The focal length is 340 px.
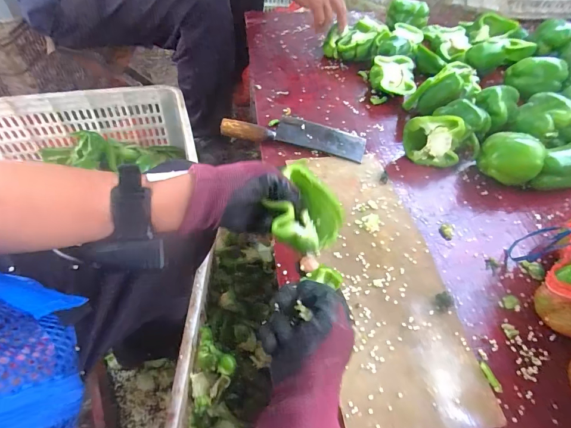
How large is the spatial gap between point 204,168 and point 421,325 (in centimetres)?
33.3

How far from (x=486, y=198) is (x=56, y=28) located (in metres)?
0.91

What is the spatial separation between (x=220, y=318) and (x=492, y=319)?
40.9cm

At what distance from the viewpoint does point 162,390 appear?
668mm

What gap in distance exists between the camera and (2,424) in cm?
17.8

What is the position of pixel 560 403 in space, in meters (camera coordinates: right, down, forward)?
(0.320, 0.221, 0.400)

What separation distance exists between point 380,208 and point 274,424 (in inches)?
14.59

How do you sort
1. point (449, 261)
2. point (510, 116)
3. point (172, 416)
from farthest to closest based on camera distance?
point (510, 116) > point (449, 261) > point (172, 416)

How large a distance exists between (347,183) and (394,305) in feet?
0.70

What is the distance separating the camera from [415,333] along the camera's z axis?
0.43m

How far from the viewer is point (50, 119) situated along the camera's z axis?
29.40 inches

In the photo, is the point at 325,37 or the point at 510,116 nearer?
the point at 510,116

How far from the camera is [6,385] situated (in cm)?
19.1

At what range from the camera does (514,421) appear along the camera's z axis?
1.263ft

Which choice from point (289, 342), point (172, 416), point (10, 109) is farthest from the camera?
point (10, 109)

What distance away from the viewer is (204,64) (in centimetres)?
72.9

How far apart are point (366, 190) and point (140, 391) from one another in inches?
23.23

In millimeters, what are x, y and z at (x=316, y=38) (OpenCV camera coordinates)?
(72, -410, 797)

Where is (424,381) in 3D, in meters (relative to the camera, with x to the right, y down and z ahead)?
(0.163, 0.196, 0.397)

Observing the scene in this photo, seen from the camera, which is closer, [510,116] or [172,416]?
[172,416]

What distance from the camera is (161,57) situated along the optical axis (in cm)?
110.6

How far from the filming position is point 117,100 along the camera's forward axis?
0.76m

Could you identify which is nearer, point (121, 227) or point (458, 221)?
point (121, 227)
